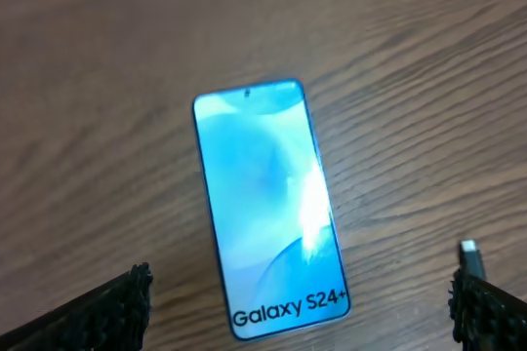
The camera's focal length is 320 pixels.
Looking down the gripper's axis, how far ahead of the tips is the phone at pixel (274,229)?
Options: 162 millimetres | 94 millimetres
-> 94 millimetres
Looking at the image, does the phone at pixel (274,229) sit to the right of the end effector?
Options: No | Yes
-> No
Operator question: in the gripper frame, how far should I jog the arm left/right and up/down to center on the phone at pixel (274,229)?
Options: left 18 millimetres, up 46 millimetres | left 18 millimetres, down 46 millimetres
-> left 18 millimetres, down 46 millimetres
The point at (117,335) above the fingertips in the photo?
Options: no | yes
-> no
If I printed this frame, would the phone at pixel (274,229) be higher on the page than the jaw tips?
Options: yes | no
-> yes
